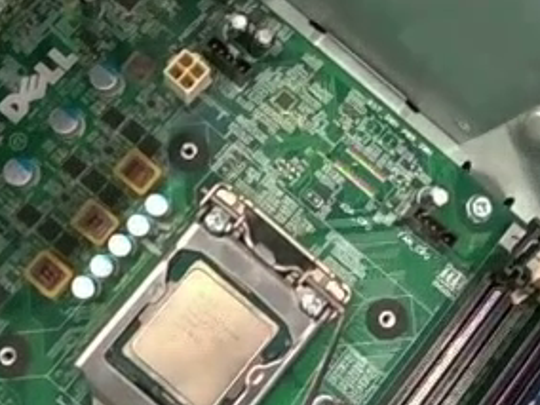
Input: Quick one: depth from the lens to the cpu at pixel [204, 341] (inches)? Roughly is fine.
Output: 8 in
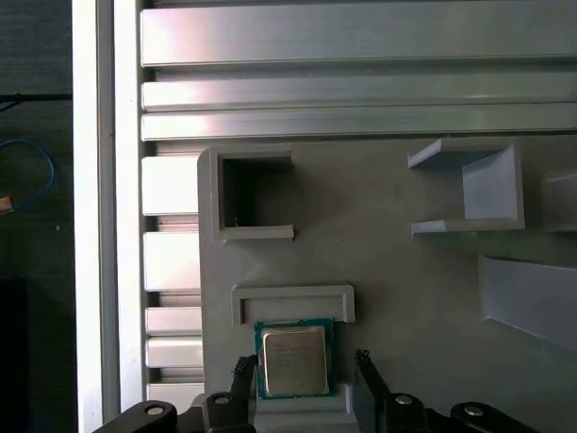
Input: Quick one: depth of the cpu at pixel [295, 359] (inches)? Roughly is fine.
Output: 7 in
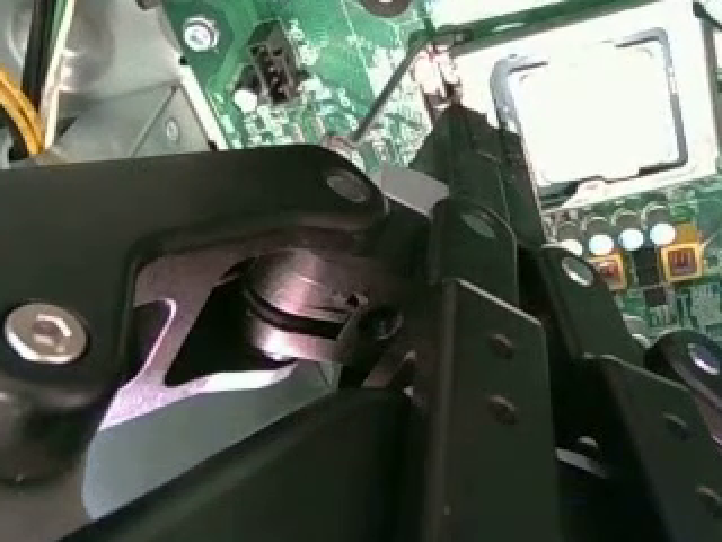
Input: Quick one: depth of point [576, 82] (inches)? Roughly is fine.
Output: 7 in
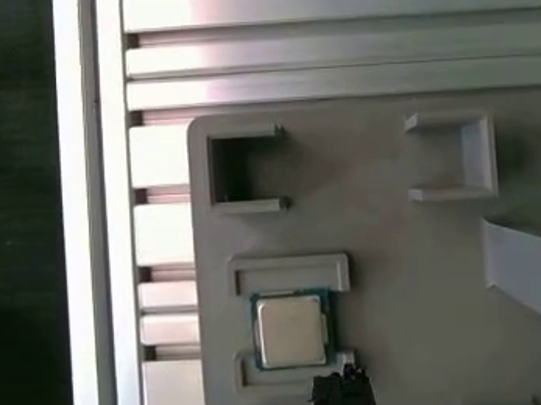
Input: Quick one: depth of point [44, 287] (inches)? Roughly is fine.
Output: 48 in
